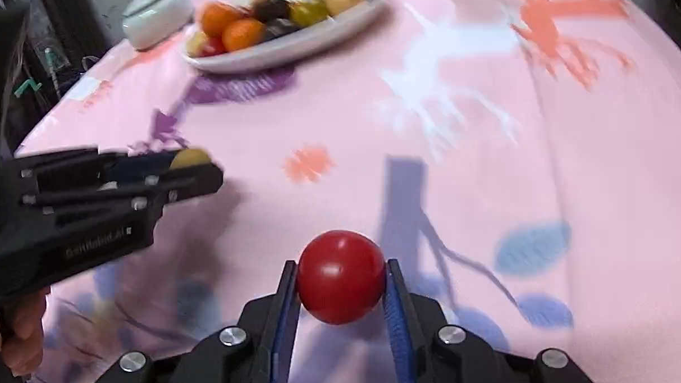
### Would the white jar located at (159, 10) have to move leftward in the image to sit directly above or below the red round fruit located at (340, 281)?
No

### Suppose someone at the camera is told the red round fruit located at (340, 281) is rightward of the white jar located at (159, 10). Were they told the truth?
Yes

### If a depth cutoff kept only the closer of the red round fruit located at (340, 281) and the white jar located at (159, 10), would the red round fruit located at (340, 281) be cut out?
No

